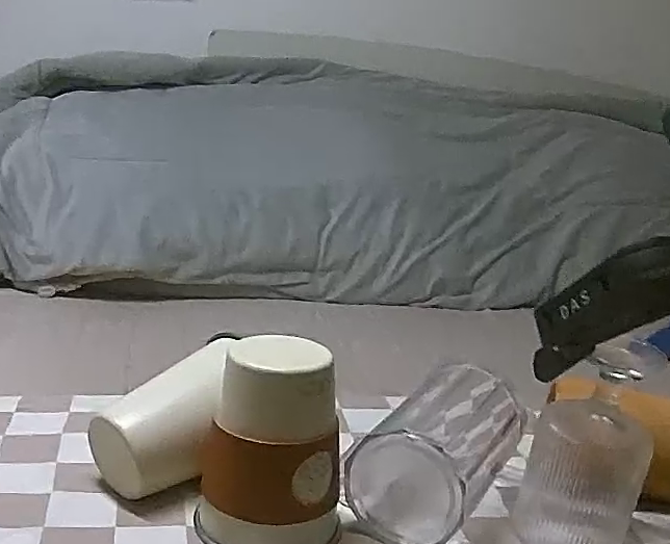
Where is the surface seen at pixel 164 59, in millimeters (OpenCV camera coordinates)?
(-297, -400, 1378)

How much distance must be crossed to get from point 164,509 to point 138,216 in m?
0.73

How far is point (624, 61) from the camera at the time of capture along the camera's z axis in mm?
1670

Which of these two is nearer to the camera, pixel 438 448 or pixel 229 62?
pixel 438 448

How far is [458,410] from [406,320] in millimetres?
674

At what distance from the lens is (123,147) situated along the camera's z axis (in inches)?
45.61

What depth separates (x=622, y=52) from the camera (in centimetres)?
166.5

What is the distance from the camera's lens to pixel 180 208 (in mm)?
1121

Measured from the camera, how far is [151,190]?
1119mm

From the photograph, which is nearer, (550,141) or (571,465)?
(571,465)

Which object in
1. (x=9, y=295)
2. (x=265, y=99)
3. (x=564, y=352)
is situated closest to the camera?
(x=564, y=352)

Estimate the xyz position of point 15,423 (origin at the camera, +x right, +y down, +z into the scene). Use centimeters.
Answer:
(-22.4, 10.3, 50.4)

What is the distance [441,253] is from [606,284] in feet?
2.94

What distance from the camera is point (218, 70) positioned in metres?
1.41

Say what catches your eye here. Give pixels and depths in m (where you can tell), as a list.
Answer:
- clear tumbler [420, 474]
- cream cup [150, 433]: 0.419 m
- ribbed stemmed glass [582, 490]
- grey duvet [285, 199]: 1.177 m
- brown sleeve [272, 445]: 0.380 m

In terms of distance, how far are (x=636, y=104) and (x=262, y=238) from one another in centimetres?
96.9

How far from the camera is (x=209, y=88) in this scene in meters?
1.35

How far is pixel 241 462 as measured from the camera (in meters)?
0.38
